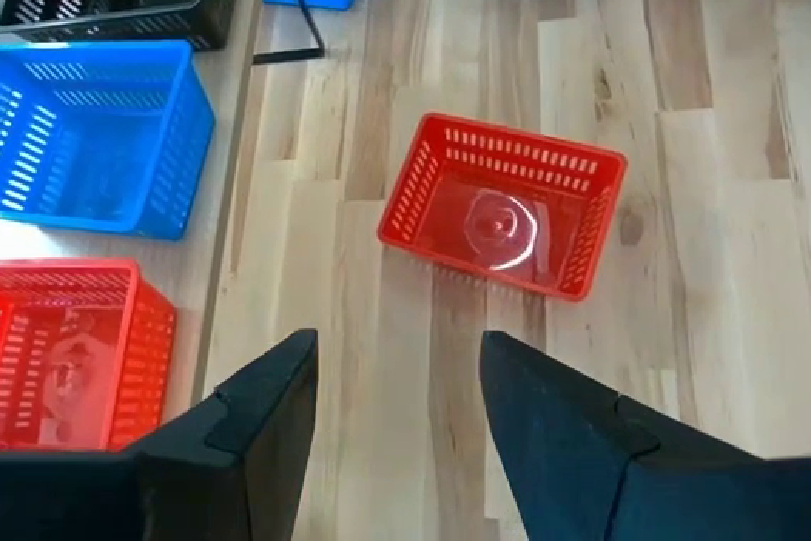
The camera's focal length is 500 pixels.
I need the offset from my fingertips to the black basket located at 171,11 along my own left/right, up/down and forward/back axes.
0.136 metres to the left, 0.103 metres up and 0.264 metres forward to reach the black basket located at 171,11.
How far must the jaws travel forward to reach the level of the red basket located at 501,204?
The red basket located at 501,204 is 0.322 metres ahead.
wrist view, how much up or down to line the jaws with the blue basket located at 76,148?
About 0.015 metres up.
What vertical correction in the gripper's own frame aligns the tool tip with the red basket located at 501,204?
In the gripper's own frame, the vertical correction needed to align with the red basket located at 501,204 is 0.038 metres down.
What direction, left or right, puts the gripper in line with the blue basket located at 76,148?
Looks like left.
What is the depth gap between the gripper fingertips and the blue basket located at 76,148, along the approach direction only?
0.266 metres or so.
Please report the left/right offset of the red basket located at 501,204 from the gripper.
Best guess: 0.107 metres to the right.
